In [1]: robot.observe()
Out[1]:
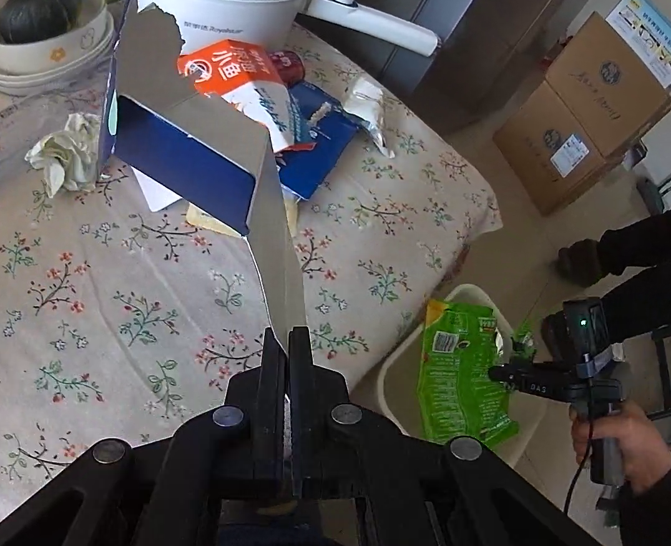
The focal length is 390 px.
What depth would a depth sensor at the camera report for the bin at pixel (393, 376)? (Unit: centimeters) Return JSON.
{"estimate_cm": 38.6}
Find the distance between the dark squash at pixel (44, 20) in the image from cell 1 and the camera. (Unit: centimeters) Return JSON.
{"estimate_cm": 23.5}
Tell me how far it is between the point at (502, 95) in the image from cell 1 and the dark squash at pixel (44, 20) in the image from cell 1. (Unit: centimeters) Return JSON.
{"estimate_cm": 136.4}
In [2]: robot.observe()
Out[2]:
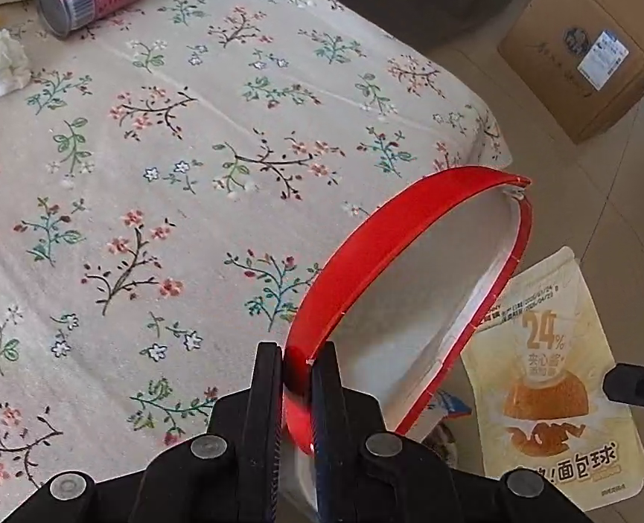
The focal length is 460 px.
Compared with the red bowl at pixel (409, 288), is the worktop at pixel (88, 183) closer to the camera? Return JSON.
{"estimate": false}
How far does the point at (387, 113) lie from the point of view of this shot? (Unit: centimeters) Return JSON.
{"estimate_cm": 32.3}
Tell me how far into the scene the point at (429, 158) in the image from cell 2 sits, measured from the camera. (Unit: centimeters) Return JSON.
{"estimate_cm": 31.3}
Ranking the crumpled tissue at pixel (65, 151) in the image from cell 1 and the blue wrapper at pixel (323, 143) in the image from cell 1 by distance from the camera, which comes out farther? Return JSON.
{"estimate": "blue wrapper"}
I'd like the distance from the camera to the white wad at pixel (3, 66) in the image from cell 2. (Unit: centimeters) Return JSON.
{"estimate_cm": 21.8}
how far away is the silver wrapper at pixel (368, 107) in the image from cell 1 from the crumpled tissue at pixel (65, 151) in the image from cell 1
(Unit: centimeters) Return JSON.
{"estimate_cm": 32.2}
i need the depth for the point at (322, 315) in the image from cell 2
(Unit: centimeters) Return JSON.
{"estimate_cm": 10.7}
